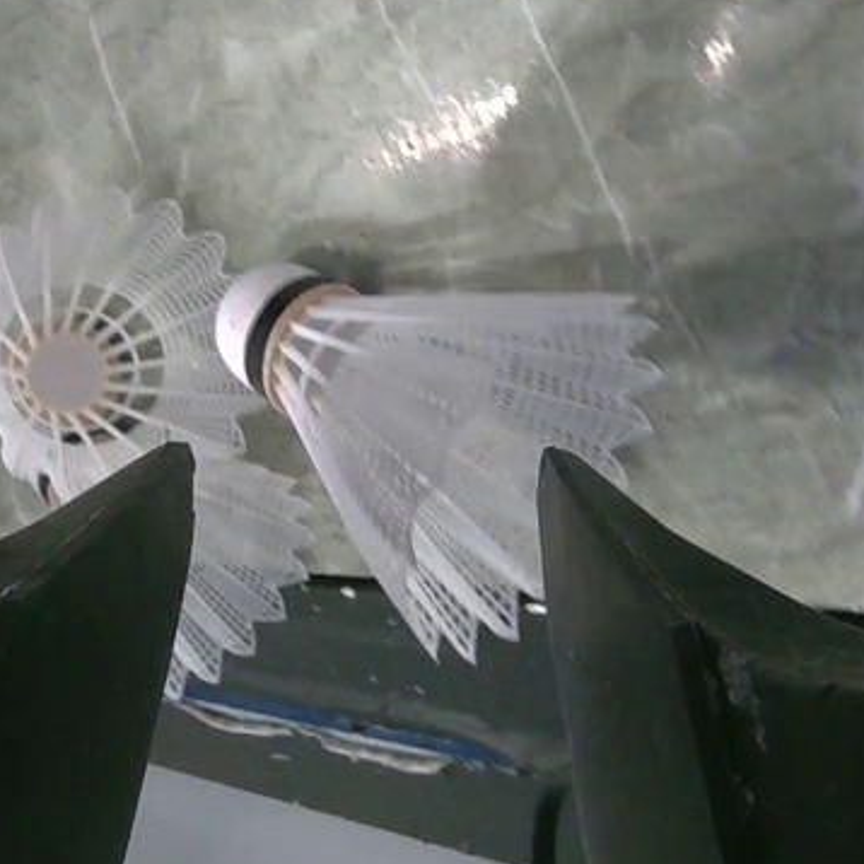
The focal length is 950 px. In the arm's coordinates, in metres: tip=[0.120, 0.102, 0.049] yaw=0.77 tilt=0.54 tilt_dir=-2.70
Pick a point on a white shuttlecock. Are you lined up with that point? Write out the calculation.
White shuttlecock: pixel (409, 377)
Where the gripper would land: (441, 370)
Offset right in the picture: about -0.005 m
Offset up in the picture: about -0.002 m
Picture right, in the arm's axes = (cos(yaw), sin(yaw)) = (cos(0.77), sin(0.77)) = (0.718, 0.696)
Picture up, in the arm's axes = (-sin(yaw), cos(yaw)) = (-0.696, 0.718)
Move = offset right * picture right + offset up * picture up = -0.005 * (0.718, 0.696) + (-0.002) * (-0.696, 0.718) = (-0.002, -0.005) m
New position = tip + move = (0.120, 0.102) + (-0.002, -0.005) = (0.118, 0.097) m
Length of the move = sqrt((-0.002)^2 + (-0.005)^2) = 0.005 m
Lined up (within 0.02 m)? 0.005 < 0.02, so yes
